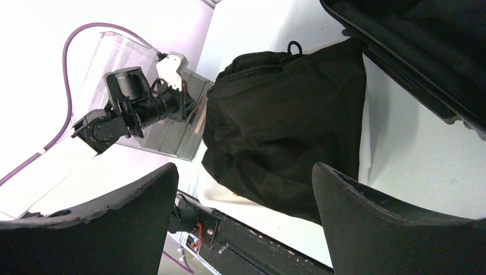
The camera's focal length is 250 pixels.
<question>Does the black garment at <286, 102> appear on the left or right relative to the tool tip?
A. right
B. left</question>
<answer>A</answer>
<question>What's the approach-axis offset to the black garment at <286, 102> from the fingertips?
A. 170 millimetres
B. 91 millimetres</question>
<answer>A</answer>
